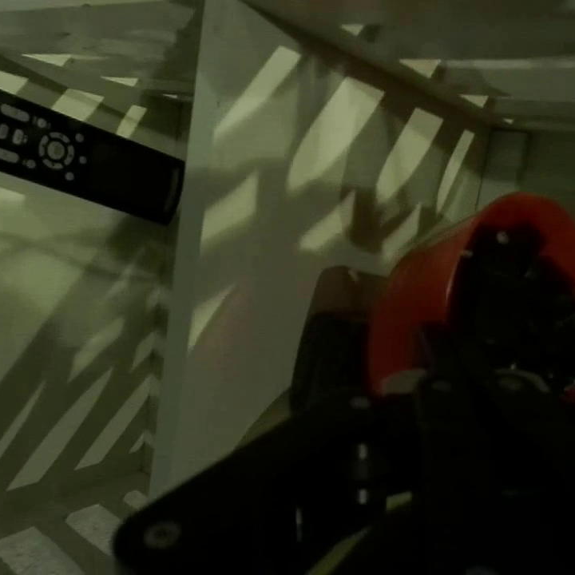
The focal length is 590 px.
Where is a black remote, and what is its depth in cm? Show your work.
Position in the image: (23, 143)
Edges: (11, 174), (34, 103)
Apparent size = √((34 − 11)² + (174 − 103)²) = 75 px
True size ≈ 5.3 cm
Depth = focal length × true size ÷ apparent size = 590 × 5.3 ÷ 75 = 41.7 cm
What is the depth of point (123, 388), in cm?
56.5
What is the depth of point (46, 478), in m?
0.521
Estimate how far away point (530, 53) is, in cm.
19.4
